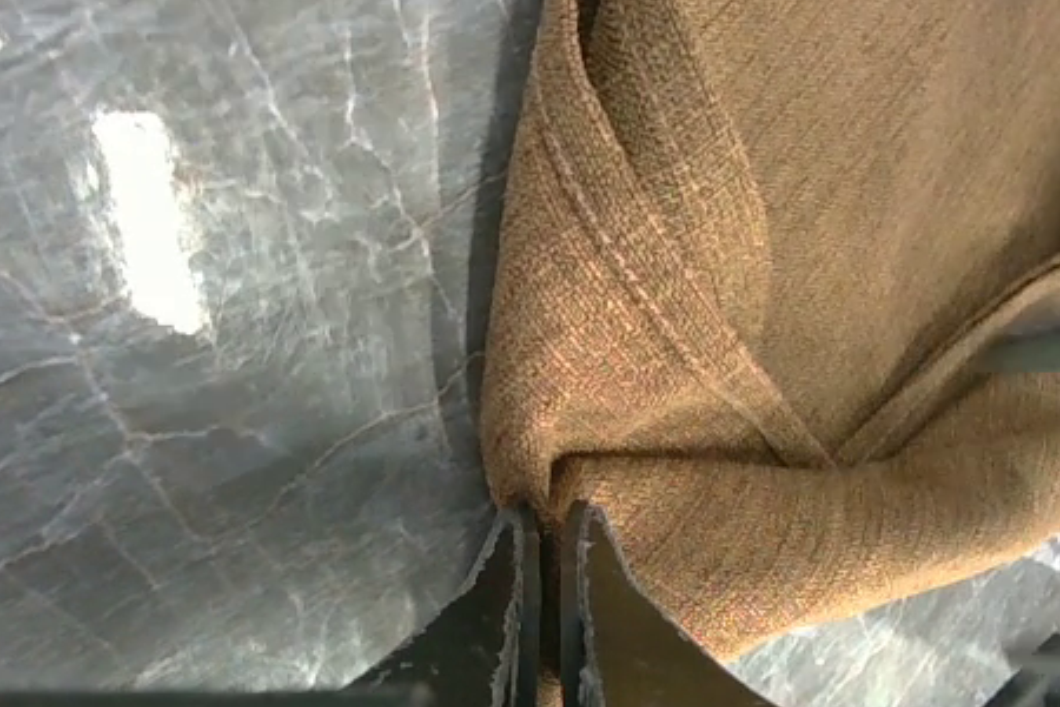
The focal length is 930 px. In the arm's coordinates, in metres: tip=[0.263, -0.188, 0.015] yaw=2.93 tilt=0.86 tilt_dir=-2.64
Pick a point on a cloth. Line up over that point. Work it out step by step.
Cloth: pixel (846, 128)
Going straight down, the gripper lands at: (512, 507)
Error right in the picture ≈ 0.086 m
Error up in the picture ≈ 0.058 m
Picture right, in the arm's axes = (cos(yaw), sin(yaw)) = (cos(2.93), sin(2.93)) = (-0.978, 0.210)
Picture up, in the arm's axes = (-sin(yaw), cos(yaw)) = (-0.210, -0.978)
Move = error right × picture right + error up × picture up = 0.086 × (-0.978, 0.210) + 0.058 × (-0.210, -0.978) = (-0.096, -0.039) m
New position = tip + move = (0.263, -0.188) + (-0.096, -0.039) = (0.167, -0.227) m
Length of the move = √((-0.096)² + (-0.039)²) = 0.104 m
Lined up to begin with (within 0.02 m)? 0.104 ≥ 0.02, so no
